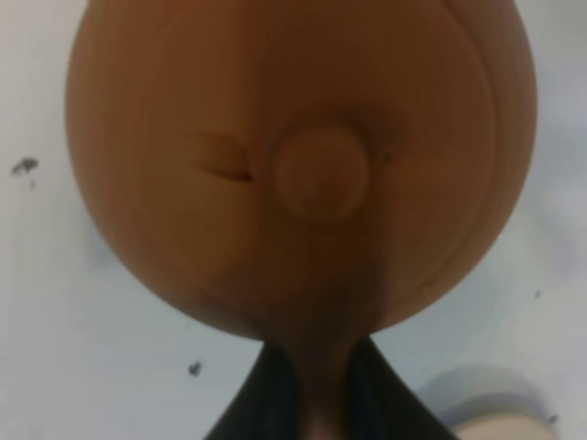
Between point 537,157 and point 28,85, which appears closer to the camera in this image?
point 28,85

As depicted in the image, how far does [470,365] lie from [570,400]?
7.2 cm

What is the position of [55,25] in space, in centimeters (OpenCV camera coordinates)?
(-7.0, -5.9, 16.6)

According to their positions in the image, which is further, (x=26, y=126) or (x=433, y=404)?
(x=433, y=404)

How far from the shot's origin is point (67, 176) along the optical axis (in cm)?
17.7

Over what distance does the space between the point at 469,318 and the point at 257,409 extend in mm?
185

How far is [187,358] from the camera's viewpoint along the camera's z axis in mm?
206

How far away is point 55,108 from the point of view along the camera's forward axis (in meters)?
0.171

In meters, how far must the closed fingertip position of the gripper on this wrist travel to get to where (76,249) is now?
0.101

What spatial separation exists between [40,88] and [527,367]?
0.244 meters

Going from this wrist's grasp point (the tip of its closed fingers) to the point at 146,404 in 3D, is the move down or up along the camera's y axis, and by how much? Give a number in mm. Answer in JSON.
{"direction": "down", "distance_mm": 36}

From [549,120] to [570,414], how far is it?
0.510 ft

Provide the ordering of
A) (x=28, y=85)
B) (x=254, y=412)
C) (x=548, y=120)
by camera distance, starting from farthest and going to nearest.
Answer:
(x=548, y=120) → (x=28, y=85) → (x=254, y=412)

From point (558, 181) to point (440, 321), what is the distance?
0.271ft

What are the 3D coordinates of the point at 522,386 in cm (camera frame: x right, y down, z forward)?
(11.3, 8.0, 27.3)

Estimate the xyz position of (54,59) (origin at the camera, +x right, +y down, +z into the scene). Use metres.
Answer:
(-0.071, -0.050, 0.168)

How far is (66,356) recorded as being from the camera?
190mm

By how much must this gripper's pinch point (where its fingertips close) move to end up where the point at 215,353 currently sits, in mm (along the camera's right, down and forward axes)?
(-33, 18, 90)

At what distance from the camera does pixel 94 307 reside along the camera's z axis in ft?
0.622

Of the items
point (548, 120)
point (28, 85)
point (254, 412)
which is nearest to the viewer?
point (254, 412)

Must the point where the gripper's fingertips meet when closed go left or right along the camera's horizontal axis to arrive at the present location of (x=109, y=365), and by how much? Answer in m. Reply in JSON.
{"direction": "left", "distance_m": 0.069}

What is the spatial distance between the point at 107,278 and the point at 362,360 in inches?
4.57

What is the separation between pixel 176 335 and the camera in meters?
0.202

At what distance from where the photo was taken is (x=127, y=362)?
0.651ft

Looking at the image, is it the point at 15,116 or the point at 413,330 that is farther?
the point at 413,330

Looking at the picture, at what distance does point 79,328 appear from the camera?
0.622 feet

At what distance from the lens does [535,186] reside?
0.247 metres
